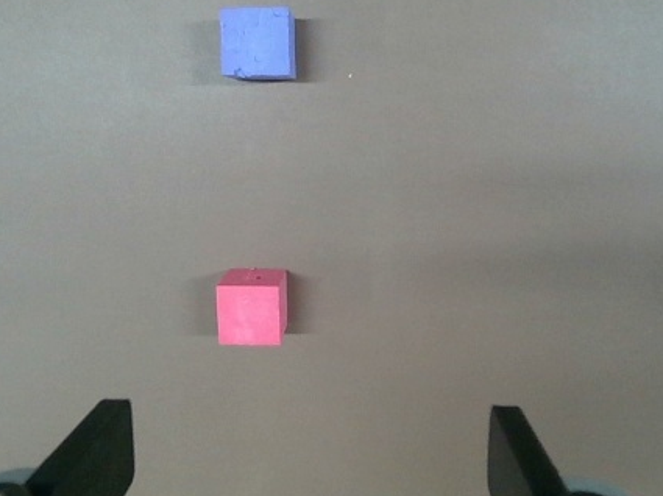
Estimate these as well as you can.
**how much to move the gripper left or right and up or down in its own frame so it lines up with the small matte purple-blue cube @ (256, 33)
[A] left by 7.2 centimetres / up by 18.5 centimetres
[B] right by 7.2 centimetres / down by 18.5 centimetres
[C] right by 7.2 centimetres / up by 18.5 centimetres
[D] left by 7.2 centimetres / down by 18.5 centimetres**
[A]

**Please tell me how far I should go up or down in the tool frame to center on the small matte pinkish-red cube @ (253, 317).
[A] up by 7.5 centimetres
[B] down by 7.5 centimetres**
[B]

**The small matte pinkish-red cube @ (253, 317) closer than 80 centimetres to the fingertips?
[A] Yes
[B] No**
[A]

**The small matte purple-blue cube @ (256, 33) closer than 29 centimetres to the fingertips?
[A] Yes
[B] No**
[B]

